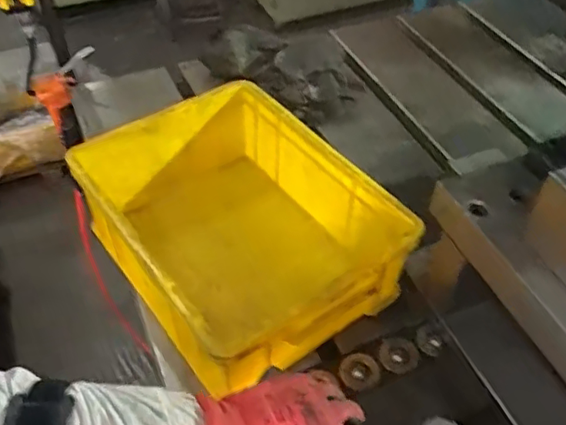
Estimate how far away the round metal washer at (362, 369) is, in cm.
63.9
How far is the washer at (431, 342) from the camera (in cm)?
67.0
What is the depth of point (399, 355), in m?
0.653
